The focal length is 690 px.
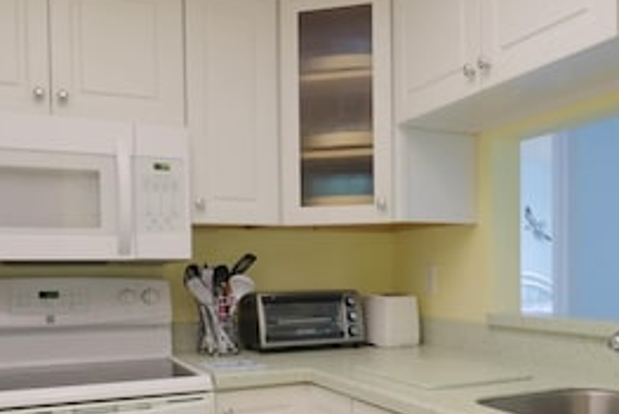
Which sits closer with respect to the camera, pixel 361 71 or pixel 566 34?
pixel 566 34

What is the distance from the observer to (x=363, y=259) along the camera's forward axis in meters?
2.89

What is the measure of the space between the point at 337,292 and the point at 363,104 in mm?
694

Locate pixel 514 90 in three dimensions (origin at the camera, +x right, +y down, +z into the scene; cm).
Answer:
(57, -31, 189)

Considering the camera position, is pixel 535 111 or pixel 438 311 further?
pixel 438 311

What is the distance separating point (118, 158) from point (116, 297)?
1.70 ft

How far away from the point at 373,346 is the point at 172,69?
3.89ft

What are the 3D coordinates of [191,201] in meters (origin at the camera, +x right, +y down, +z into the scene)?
(-0.37, -0.01, 2.30)

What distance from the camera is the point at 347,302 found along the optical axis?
8.44ft

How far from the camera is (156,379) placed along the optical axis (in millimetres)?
1893

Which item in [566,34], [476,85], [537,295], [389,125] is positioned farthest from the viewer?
[537,295]

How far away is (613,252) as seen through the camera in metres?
3.61

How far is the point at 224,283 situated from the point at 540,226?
7.38 ft

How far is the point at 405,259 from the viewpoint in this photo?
2852mm

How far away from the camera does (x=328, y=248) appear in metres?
2.84

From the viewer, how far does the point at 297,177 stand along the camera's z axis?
2457mm

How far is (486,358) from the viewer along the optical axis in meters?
2.17

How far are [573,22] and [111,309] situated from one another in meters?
1.68

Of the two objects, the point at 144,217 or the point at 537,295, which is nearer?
the point at 144,217

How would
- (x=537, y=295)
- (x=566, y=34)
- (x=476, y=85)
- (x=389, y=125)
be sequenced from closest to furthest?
1. (x=566, y=34)
2. (x=476, y=85)
3. (x=389, y=125)
4. (x=537, y=295)

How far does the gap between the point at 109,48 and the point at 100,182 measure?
45 centimetres

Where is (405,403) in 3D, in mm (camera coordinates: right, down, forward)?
(222, 450, 1505)

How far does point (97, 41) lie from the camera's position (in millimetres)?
2298
